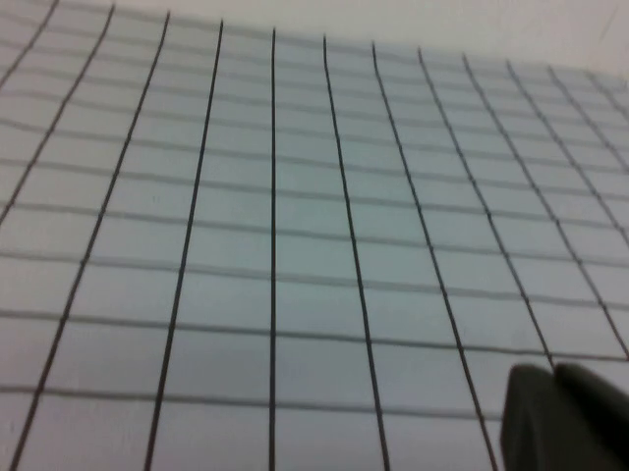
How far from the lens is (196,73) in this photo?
1.615 ft

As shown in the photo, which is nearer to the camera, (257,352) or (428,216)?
(257,352)

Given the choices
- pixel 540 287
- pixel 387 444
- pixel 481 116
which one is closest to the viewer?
pixel 387 444

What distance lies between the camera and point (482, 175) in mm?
464

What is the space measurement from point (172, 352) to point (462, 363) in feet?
0.496

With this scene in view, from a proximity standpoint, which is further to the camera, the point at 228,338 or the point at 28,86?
the point at 28,86

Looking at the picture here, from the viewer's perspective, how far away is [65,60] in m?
0.466

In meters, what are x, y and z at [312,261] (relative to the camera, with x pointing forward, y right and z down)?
(0.354, 0.000, 0.008)

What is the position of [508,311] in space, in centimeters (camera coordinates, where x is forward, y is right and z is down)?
(35.5, 11.6, 3.8)

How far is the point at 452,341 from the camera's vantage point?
329mm

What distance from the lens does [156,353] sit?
0.935 ft

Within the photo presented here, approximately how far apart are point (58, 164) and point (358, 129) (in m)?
0.225

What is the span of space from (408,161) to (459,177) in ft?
0.133

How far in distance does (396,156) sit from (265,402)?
0.811ft

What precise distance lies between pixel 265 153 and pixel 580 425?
0.358m

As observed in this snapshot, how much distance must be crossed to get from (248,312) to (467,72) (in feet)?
1.314

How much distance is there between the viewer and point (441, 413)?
293 millimetres

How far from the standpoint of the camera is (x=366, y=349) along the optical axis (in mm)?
312

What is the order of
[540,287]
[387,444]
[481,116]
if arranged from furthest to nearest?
1. [481,116]
2. [540,287]
3. [387,444]

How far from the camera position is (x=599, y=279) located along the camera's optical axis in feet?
1.298

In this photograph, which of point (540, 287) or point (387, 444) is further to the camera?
point (540, 287)

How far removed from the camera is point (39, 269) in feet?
1.014

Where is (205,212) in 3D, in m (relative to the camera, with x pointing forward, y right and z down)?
(0.368, -0.066, -0.022)
